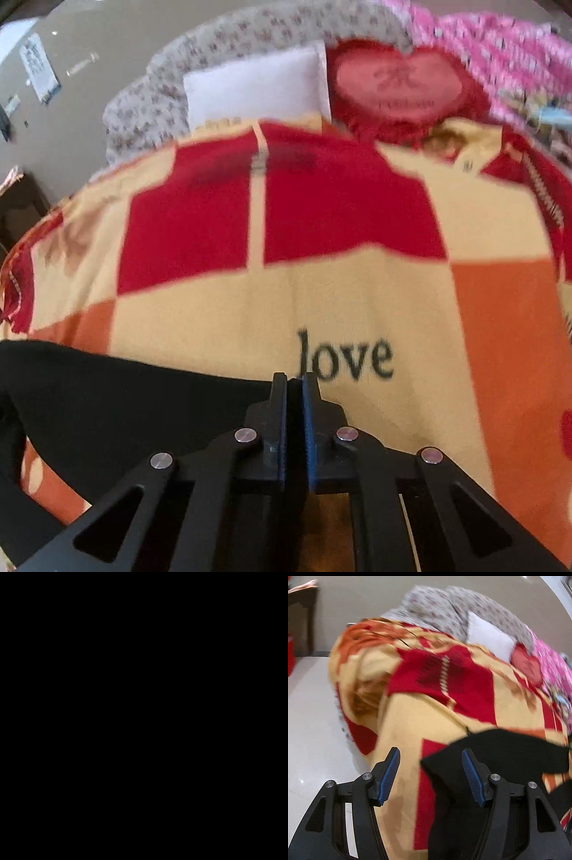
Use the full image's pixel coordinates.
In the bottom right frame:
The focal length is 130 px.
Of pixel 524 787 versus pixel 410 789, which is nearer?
pixel 524 787

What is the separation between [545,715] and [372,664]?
0.540 metres

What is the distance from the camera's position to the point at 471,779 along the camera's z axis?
0.086 meters

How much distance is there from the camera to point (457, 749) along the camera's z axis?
0.174 m

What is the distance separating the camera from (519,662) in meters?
0.783

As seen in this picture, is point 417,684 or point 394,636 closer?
point 417,684

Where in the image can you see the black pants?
(504,757)

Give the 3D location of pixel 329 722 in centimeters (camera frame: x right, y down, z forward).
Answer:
(-60.6, 2.6, 64.2)

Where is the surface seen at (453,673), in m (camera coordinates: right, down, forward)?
(0.052, -0.099, 0.284)

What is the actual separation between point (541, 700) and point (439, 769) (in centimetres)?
44.9

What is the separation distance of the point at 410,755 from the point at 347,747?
624 millimetres

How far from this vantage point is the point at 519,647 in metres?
0.794

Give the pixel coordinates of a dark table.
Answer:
[293, 598]

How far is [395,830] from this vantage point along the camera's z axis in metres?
0.099

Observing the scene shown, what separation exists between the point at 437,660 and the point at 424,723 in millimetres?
150

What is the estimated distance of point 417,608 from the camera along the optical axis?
62.6 centimetres

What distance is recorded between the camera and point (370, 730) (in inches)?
14.94

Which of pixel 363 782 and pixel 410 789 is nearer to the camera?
pixel 363 782

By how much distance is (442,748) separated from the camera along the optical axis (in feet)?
0.576
